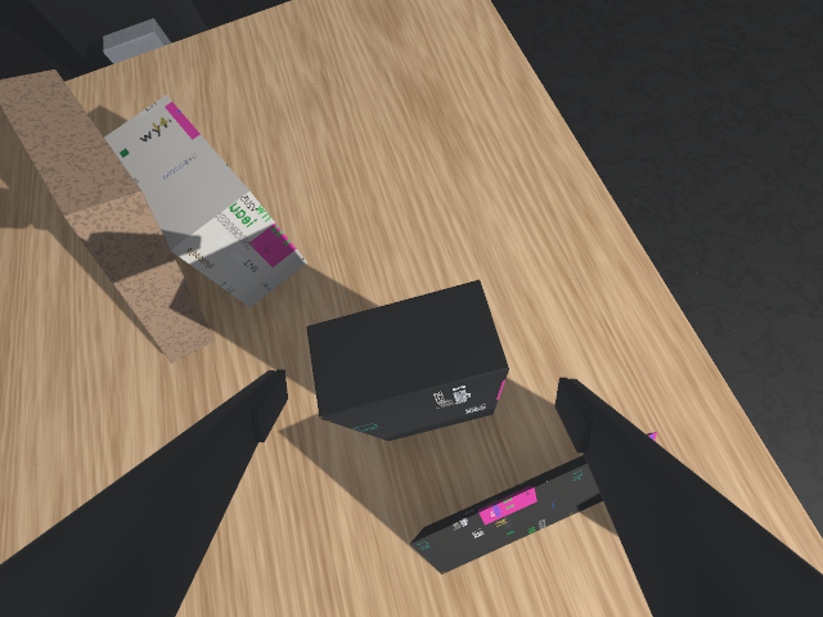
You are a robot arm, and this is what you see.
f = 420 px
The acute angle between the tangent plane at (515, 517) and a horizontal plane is 67 deg.
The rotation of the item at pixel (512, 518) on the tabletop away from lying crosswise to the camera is 23 deg.
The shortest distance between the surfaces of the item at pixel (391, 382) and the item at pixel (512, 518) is 5 centimeters.
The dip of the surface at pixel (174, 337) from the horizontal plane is 90 deg.
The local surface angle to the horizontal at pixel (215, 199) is 0 deg.
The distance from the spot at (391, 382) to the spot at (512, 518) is 14 centimeters.
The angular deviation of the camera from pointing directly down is 22 deg.
